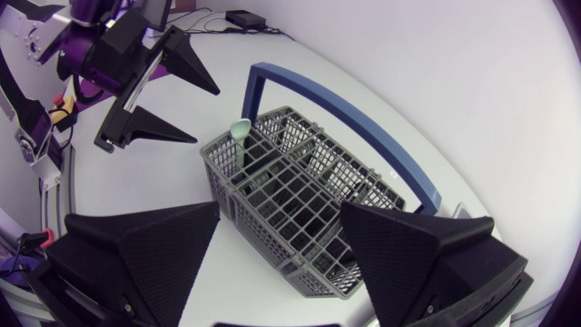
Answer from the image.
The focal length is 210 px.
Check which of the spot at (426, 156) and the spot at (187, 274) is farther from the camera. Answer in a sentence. The spot at (426, 156) sits farther back.
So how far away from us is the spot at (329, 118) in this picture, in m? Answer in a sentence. That's 0.496 metres.
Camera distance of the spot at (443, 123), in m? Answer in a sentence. Its depth is about 0.491 metres.
